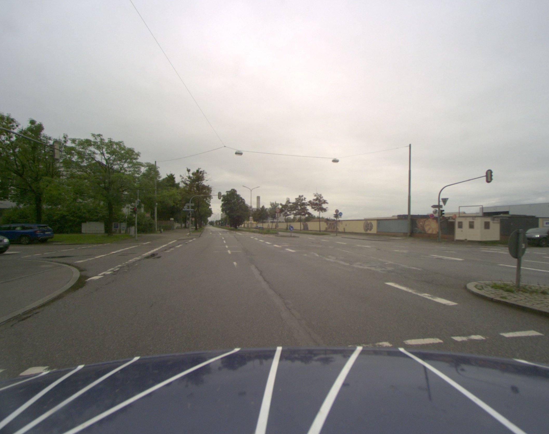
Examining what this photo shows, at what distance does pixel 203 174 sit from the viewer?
171 feet

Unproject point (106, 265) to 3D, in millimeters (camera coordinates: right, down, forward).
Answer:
(-6943, 2010, 9913)

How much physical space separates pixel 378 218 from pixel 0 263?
35984 mm

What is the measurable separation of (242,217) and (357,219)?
32.1 meters

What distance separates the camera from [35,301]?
5.23 m

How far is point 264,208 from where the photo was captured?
79.3 m

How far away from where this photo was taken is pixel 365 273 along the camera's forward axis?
7495 mm

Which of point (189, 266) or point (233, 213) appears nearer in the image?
point (189, 266)

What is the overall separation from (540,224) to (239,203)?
5357 centimetres

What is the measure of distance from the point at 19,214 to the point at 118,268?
34555 millimetres

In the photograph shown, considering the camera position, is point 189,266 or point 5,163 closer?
point 189,266

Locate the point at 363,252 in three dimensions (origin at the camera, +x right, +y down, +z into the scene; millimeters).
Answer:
(5102, 2010, 13345)

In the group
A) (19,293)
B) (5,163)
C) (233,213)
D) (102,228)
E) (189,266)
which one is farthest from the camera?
(233,213)

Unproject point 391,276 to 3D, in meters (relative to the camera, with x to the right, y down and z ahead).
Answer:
(3.60, 1.81, 7.09)

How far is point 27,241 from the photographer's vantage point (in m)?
19.5

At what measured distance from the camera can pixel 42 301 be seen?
17.3ft

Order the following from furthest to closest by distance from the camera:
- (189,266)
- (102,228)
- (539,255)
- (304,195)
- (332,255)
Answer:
(304,195)
(102,228)
(539,255)
(332,255)
(189,266)

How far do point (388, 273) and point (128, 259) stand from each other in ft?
37.4

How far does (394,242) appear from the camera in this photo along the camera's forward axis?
76.9 feet

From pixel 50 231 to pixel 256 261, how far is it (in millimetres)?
21003

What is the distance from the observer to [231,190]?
2524 inches

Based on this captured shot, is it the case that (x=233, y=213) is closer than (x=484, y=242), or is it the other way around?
(x=484, y=242)

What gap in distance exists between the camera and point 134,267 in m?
9.43
